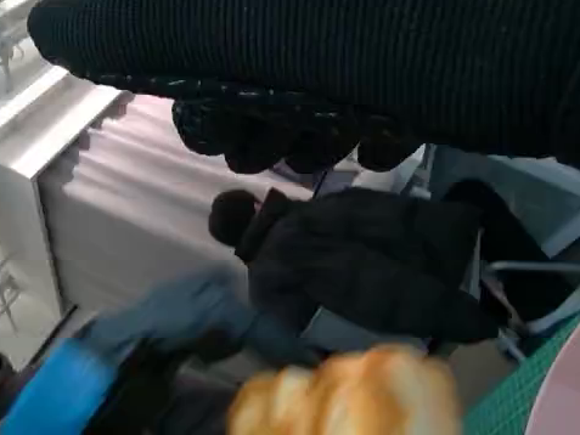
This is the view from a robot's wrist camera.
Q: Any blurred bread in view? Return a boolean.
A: true
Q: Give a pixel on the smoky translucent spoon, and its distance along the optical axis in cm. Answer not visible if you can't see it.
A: not visible
